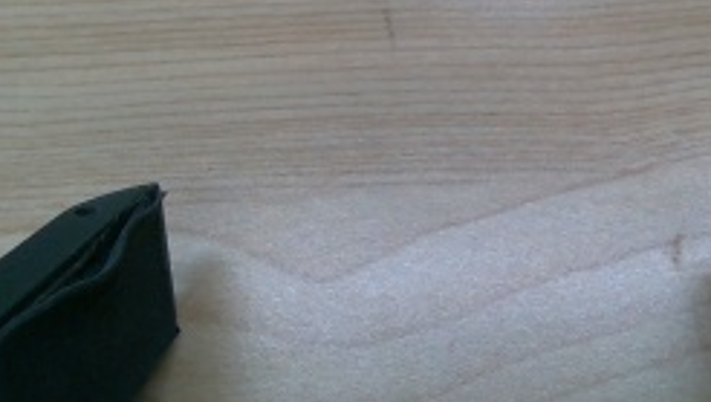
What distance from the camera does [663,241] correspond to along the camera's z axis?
9.8 centimetres

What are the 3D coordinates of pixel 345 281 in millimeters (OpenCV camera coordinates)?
(-1, 13, 101)

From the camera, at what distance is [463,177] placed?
0.348ft

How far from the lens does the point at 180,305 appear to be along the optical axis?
0.10m

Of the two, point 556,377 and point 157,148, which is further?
point 157,148

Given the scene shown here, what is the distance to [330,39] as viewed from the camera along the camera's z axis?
0.12 metres

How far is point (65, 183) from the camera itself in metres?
0.11

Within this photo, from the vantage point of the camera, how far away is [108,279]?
7.3 centimetres

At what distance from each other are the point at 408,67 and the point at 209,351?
0.198 feet

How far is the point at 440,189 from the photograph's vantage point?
0.347 ft

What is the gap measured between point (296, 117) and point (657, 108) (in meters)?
0.07

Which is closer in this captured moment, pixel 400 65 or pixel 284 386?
pixel 284 386

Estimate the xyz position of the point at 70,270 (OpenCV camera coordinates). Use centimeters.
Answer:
(-3.0, 0.7, 7.0)

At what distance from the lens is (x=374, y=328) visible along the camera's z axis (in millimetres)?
97

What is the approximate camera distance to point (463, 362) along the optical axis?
0.09 metres

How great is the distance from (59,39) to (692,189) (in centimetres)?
12.1

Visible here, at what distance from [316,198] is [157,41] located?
4.7 cm

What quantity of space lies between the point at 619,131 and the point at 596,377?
0.142 ft

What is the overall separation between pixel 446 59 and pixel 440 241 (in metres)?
0.04

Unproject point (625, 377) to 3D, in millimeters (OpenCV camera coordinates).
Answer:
(40, 26, 90)

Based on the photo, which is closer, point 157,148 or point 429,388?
point 429,388
